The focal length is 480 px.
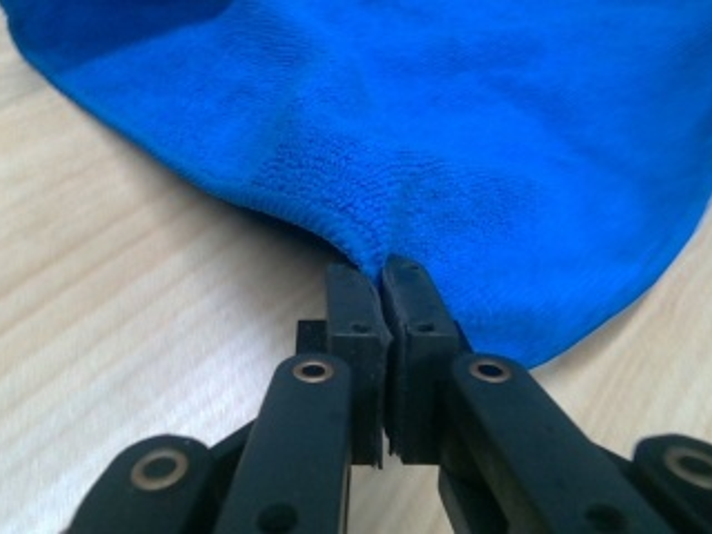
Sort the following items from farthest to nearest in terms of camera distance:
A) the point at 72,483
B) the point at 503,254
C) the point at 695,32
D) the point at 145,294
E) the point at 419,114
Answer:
the point at 695,32 > the point at 419,114 > the point at 503,254 > the point at 145,294 > the point at 72,483

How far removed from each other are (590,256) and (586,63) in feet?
0.371

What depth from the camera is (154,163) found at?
0.540ft

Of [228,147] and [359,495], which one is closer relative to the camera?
[359,495]

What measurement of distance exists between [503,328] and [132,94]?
0.154m

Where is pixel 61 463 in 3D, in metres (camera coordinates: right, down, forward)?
(-0.074, 0.049, 0.115)

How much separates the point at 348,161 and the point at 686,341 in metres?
0.127

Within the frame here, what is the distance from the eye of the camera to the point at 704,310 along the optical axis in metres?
0.175

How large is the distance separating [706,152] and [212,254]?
20.9cm

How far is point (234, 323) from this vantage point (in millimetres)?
141

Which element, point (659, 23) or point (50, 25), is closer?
point (50, 25)

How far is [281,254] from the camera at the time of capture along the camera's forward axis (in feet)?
0.511

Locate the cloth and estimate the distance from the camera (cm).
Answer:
[470, 134], 19.5 cm

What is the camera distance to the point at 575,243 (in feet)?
0.573

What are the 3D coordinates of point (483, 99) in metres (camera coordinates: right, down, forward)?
(0.054, -0.071, 0.209)

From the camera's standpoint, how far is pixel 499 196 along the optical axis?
17.3 cm

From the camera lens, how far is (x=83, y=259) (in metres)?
0.142

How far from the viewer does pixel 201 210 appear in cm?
15.8
